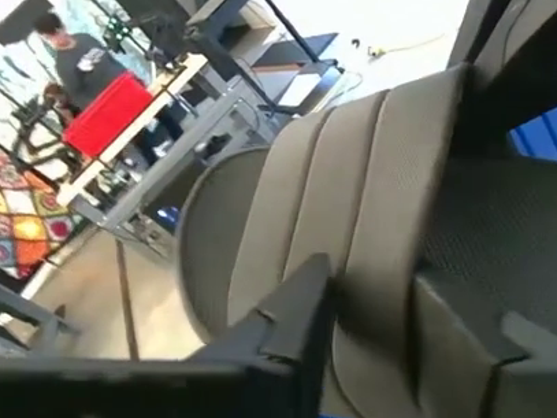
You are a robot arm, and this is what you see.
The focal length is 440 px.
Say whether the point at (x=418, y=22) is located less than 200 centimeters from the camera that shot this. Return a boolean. false
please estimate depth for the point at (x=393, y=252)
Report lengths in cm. about 9.5 centimeters
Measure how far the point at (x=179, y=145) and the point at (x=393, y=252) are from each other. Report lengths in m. about 2.812 meters
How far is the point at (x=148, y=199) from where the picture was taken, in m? about 2.688 meters
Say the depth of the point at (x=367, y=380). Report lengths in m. about 0.099 meters
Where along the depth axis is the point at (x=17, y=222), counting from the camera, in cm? about 454.5 centimeters
